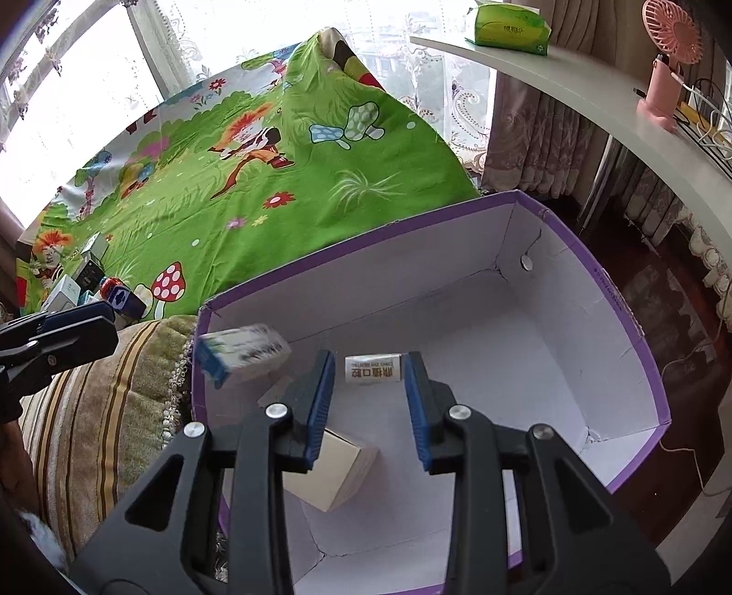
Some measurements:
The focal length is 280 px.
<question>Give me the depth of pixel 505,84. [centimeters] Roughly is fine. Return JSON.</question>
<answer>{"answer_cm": 60}</answer>
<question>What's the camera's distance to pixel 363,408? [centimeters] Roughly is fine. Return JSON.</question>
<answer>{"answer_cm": 24}</answer>
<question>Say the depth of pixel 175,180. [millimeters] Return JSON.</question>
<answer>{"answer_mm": 393}</answer>
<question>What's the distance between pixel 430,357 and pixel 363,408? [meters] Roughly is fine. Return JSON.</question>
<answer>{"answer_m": 0.08}</answer>
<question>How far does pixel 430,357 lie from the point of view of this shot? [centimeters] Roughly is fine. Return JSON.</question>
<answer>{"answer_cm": 27}</answer>
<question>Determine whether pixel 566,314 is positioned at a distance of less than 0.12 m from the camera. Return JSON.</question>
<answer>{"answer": false}</answer>
